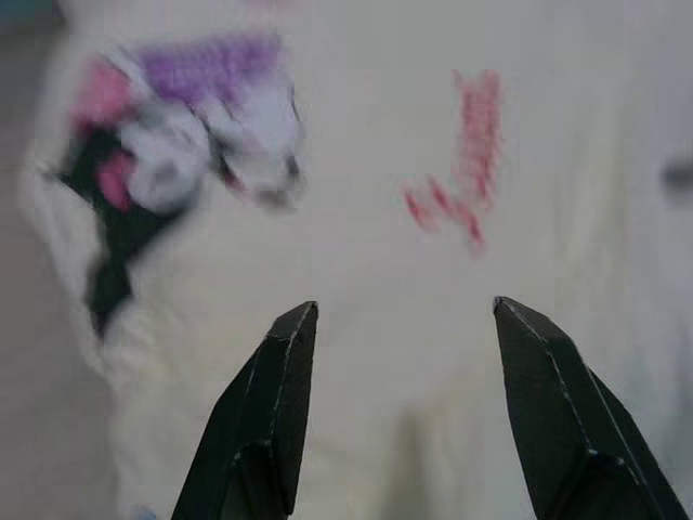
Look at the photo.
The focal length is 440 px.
Guess how far pixel (356, 170) is from the lens.
Answer:
27.1 centimeters
what is distance between pixel (452, 452) and pixel (248, 308)
Answer:
13.2 centimeters
If I drew a straight line from pixel (367, 275) to pixel (356, 170), how long would it be?
Answer:
6.8 centimeters
What is the depth value of pixel (457, 235)?
Answer:
23.9 centimeters
What distance separates pixel (624, 442) from pixel (457, 235)?
Answer:
17.8 centimeters
What's the depth of pixel (248, 308) in this frame?
Answer:
24.7 centimeters
For this image, determine the depth of pixel (624, 442).
Answer:
6.7 centimeters
Report the depth value at pixel (452, 452).
Answer:
22.4 centimeters
